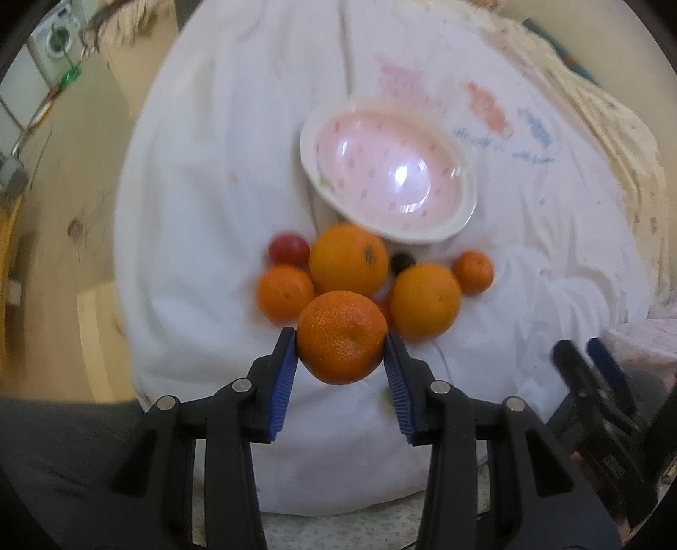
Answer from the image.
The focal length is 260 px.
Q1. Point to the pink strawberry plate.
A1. column 387, row 169

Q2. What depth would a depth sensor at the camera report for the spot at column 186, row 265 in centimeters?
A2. 18.1 cm.

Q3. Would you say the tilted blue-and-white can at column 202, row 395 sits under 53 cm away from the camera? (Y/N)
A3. Tilted blue-and-white can not visible.

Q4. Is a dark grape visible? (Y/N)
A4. Y.

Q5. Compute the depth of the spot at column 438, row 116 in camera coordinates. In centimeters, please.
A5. 31.7 cm.

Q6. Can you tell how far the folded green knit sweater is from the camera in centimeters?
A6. No folded green knit sweater in this image.

